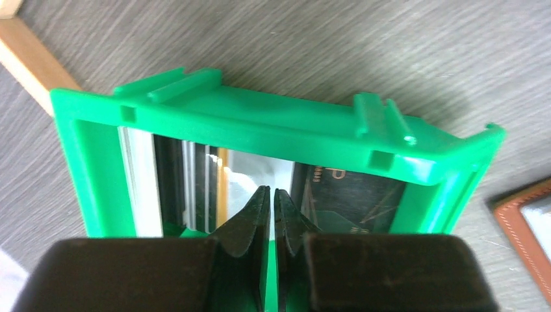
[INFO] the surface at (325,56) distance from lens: 0.150 m.
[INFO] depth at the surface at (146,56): 0.174 m.
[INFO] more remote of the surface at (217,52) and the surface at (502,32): The surface at (217,52).
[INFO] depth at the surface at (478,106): 0.143 m.
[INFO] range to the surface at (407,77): 0.145 m.
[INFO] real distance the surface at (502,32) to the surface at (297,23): 0.095 m.
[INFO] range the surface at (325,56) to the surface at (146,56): 0.111 m.
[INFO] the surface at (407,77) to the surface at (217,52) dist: 0.105 m.
